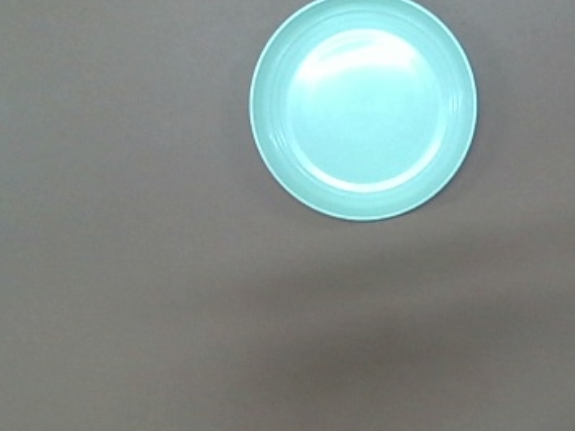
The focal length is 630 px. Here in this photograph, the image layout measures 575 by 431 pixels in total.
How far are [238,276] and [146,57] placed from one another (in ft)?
0.71

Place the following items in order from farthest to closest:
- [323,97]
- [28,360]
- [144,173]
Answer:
[28,360] → [144,173] → [323,97]

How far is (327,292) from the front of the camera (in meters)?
0.60

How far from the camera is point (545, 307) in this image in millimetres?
570

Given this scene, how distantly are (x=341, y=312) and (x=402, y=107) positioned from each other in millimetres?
201

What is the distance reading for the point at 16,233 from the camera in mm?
628

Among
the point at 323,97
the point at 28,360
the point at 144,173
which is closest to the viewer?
the point at 323,97

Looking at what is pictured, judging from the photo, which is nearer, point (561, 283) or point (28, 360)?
point (561, 283)

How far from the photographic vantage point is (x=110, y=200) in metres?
0.61

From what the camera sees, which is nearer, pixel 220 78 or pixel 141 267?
pixel 220 78

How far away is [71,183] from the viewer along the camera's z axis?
61.3 centimetres

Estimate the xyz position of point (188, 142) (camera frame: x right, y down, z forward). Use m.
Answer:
(-0.089, -0.067, 0.592)

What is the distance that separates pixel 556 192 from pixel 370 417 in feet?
0.92

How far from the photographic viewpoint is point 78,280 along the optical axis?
62.8 cm

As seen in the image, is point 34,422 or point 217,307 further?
point 34,422

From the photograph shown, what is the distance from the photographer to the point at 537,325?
1.881 feet

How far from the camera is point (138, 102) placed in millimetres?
592

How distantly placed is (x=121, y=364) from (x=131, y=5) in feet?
1.11

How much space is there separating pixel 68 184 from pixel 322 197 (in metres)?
0.24

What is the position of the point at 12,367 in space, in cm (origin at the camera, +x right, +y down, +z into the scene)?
(-26.8, 15.0, 65.2)

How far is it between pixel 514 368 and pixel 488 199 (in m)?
0.17

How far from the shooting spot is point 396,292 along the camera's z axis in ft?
1.93

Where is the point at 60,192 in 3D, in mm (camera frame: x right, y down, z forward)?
(-210, -21, 616)
